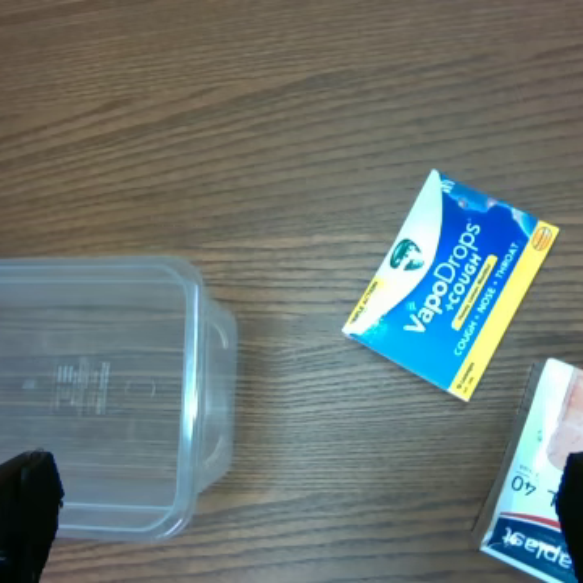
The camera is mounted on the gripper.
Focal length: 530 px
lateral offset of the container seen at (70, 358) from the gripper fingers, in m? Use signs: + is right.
-0.162

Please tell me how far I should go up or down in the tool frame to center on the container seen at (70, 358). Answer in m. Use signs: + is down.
0.124

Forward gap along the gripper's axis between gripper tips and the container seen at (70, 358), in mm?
239

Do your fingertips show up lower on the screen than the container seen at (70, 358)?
yes

